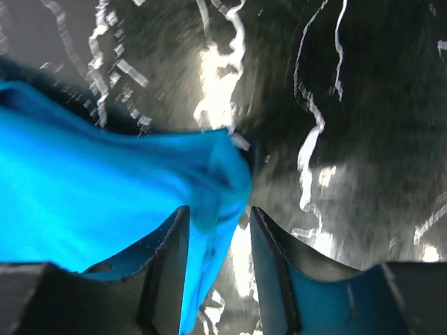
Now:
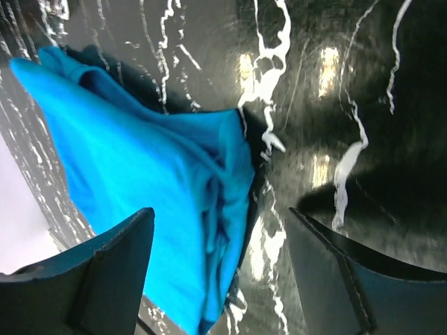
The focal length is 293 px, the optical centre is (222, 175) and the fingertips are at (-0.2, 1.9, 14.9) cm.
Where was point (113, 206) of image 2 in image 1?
[47, 243]
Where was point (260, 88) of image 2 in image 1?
[216, 95]
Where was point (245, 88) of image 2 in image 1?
[201, 97]
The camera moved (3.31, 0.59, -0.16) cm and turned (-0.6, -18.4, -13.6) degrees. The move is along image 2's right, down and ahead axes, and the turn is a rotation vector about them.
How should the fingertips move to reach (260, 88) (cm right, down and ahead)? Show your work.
Same point in image 1: (216, 95)
Lens distortion: small
With the camera's turn undone = (216, 95) rotated by (0.6, 18.4, 13.6) degrees = (333, 100)
Disparity in x = 333 - 260 = 73 px
Pixels from centre = 333 - 222 = 111 px
Depth = (focal length * move right - pixels from centre * move ahead) / disparity = (293 * 3.31 - 111 * (-0.16)) / 73 = (969.83 - (-17.76)) / 73 = 987.59 / 73 = 13.5 cm
Right of the camera = (x - centre x) * depth / focal length = (260 - 222) * 13.5 / 293 = 1.8 cm
Down from the camera = (y - centre y) * depth / focal length = (88 - 175) * 13.5 / 293 = -4.0 cm
From the fingertips = (right, down, depth) - fingertips = (1.8, -4.0, 13.5) - (-0.2, 1.9, 14.9) = (2.0, -5.9, -1.4) cm
Between the fingers? no
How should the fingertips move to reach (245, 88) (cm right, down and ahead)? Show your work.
Same point in image 1: (201, 97)
Lens distortion: small
With the camera's turn undone = (201, 97) rotated by (0.6, 18.4, 13.6) degrees = (316, 99)
Disparity in x = 316 - 245 = 71 px
Pixels from centre = 316 - 222 = 94 px
Depth = (focal length * move right - pixels from centre * move ahead) / disparity = (293 * 3.31 - 94 * (-0.16)) / 71 = (969.83 - (-15.04)) / 71 = 984.87 / 71 = 13.9 cm
Right of the camera = (x - centre x) * depth / focal length = (245 - 222) * 13.9 / 293 = 1.1 cm
Down from the camera = (y - centre y) * depth / focal length = (88 - 175) * 13.9 / 293 = -4.1 cm
From the fingertips = (right, down, depth) - fingertips = (1.1, -4.1, 13.9) - (-0.2, 1.9, 14.9) = (1.3, -6.0, -1.0) cm
Between the fingers? no
